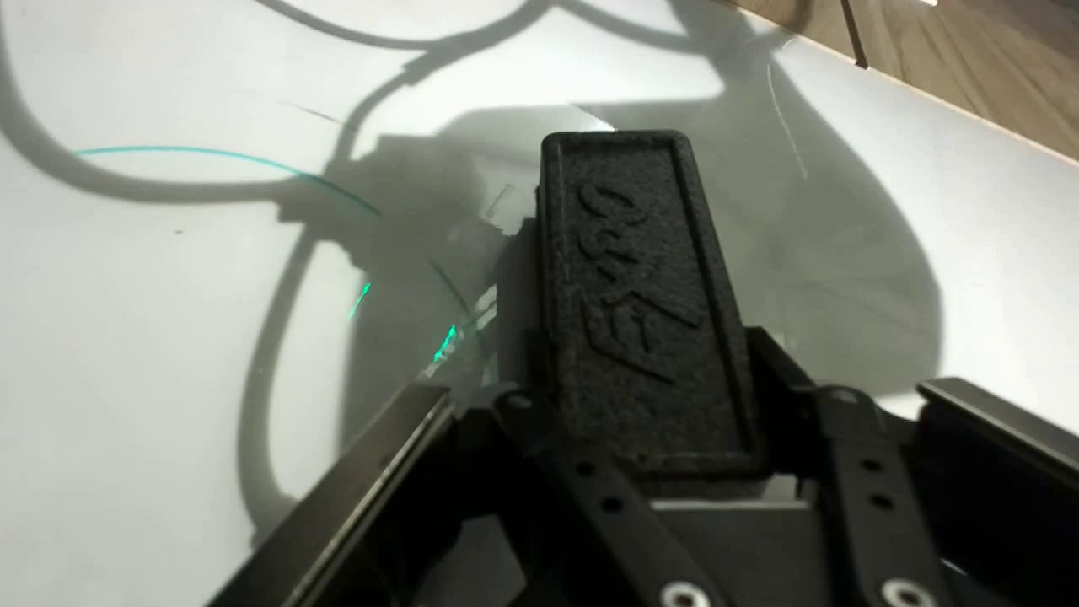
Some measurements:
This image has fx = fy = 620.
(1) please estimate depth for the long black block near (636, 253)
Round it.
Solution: Approximately 0.17 m
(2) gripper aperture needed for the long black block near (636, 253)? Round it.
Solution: Approximately 0.05 m
